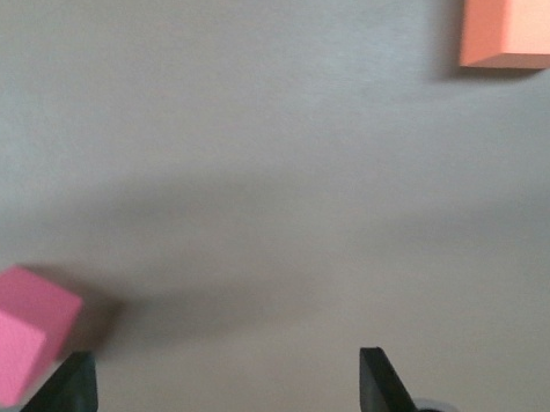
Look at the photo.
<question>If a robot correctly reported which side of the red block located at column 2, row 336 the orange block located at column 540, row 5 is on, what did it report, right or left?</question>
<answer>right</answer>
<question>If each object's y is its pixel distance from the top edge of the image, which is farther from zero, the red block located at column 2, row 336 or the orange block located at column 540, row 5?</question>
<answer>the red block</answer>
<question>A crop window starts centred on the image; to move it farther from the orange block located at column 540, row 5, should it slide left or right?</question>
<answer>left</answer>
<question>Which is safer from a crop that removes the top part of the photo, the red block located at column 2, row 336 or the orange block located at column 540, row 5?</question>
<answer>the red block</answer>
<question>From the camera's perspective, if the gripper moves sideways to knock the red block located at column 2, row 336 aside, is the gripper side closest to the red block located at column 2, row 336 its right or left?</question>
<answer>left</answer>
